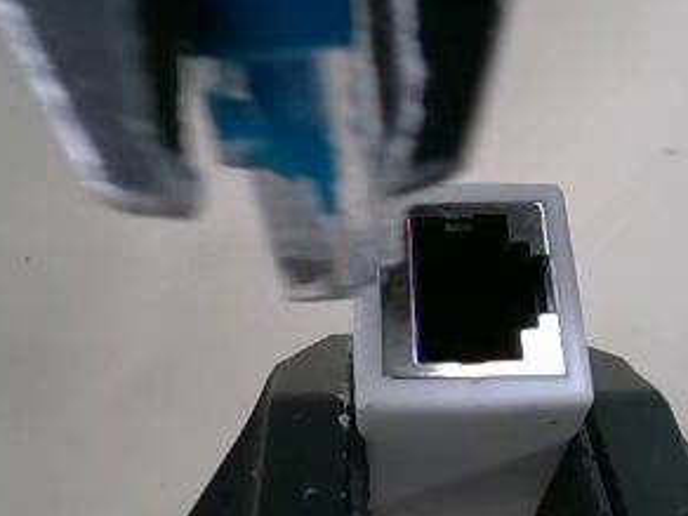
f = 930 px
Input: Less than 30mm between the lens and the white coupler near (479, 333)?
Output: No.
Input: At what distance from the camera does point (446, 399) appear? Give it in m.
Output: Point (446, 399) is at a depth of 0.072m.
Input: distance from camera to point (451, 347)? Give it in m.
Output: Measured from the camera, point (451, 347) is 0.074m away.
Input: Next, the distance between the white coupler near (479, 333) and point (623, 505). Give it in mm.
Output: From the white coupler near (479, 333) to point (623, 505) it is 17mm.
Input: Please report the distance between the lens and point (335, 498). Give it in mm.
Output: Point (335, 498) lies at roughly 67mm from the camera.
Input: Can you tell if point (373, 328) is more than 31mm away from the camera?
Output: Yes.
